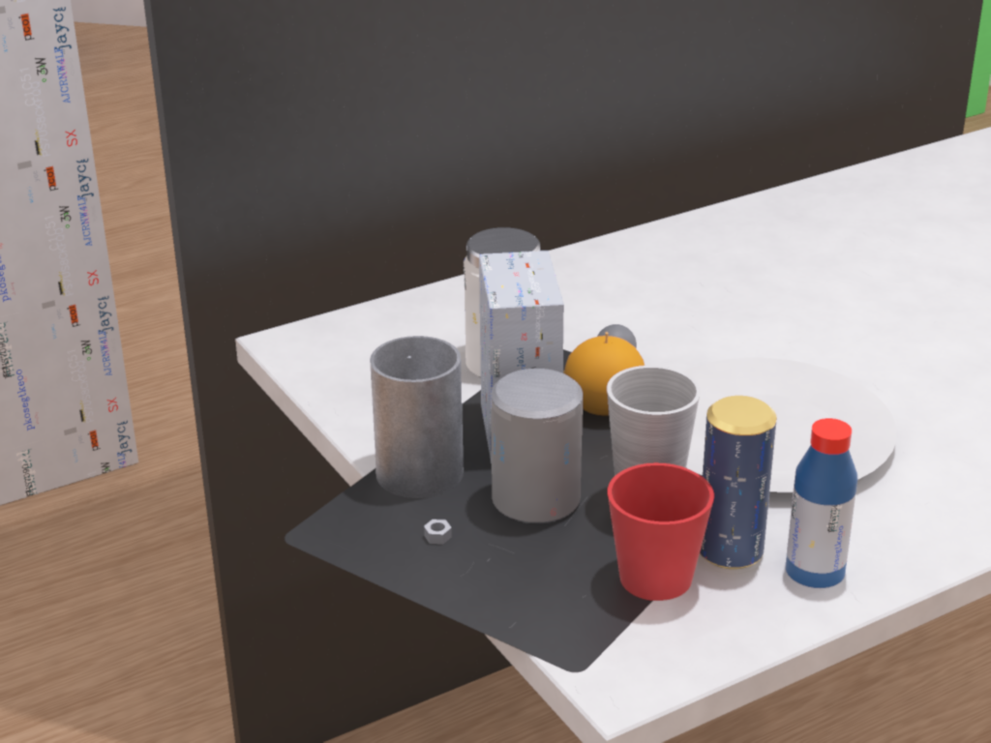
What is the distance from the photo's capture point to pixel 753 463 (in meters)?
1.22

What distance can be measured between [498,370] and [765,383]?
288 mm

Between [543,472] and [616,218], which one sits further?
[616,218]

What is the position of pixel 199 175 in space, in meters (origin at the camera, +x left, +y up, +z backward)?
(0.297, 0.197, -1.618)

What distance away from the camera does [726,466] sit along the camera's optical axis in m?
1.22

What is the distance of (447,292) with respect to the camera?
1.67 meters

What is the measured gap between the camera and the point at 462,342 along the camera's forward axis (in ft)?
5.20

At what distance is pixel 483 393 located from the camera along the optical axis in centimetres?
144.8

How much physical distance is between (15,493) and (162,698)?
54.5cm

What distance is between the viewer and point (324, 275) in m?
1.75

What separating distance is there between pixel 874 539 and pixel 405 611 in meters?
0.86

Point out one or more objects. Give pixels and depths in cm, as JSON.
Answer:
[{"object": "mug", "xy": [417, 416], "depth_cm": 131.7}, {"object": "bottle", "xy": [823, 507], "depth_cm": 121.3}]

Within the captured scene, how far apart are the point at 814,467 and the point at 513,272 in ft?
1.05

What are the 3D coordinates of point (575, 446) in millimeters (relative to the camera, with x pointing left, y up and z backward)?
(-64, -61, -1302)

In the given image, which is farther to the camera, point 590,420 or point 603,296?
point 603,296

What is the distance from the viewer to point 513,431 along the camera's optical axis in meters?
1.28

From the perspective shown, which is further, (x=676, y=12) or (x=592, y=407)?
(x=676, y=12)

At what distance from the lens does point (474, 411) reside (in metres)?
1.48
